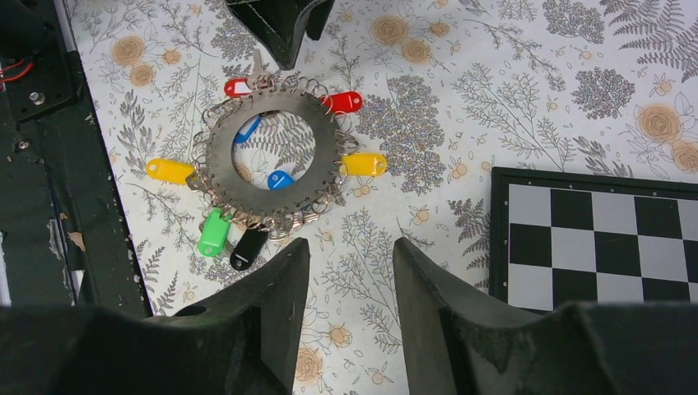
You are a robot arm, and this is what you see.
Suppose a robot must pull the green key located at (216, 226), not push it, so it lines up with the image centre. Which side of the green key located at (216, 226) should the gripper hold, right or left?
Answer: right
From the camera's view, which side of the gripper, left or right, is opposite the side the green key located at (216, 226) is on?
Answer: right
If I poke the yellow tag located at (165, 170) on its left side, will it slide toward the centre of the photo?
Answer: yes
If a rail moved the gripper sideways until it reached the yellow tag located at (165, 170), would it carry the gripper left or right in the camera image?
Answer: left
